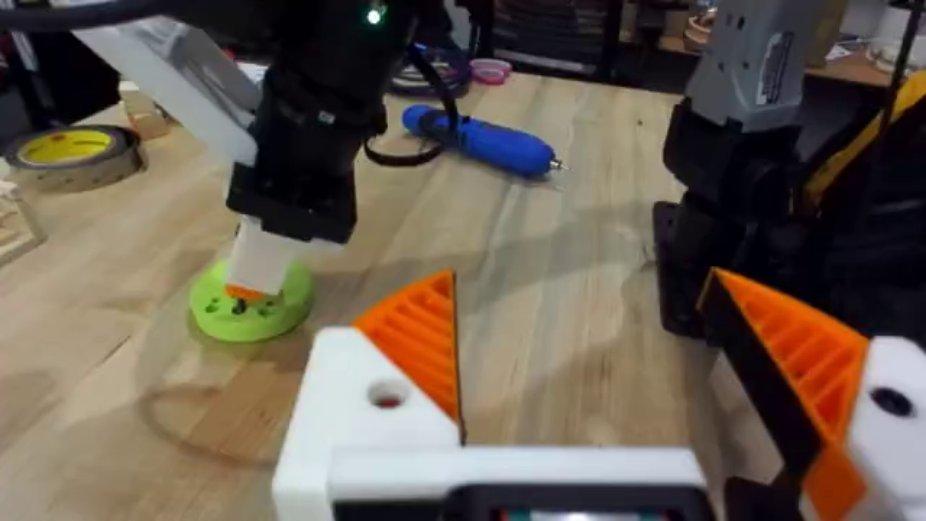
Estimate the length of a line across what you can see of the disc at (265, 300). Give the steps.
Real span ≈ 8.7 cm
Edges: (188, 300), (311, 300)
Span in pixels = 311 - 188 = 123 px
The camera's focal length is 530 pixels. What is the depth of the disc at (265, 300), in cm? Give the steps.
Distance from the camera = focal length * real span / span in pixels = 530 * 8.7 / 123 = 37.5 cm
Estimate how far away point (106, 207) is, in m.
0.506
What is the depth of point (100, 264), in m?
0.439
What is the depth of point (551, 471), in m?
0.102
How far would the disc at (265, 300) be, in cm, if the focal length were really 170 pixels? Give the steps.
Distance from the camera = focal length * real span / span in pixels = 170 * 8.7 / 123 = 12.0 cm
